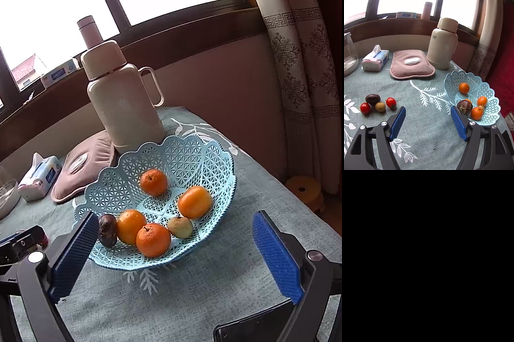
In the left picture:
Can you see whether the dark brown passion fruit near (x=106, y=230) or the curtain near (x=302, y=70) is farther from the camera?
the curtain
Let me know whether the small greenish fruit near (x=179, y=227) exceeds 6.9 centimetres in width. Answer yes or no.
no
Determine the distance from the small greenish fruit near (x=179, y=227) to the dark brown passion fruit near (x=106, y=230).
approx. 8.1 centimetres
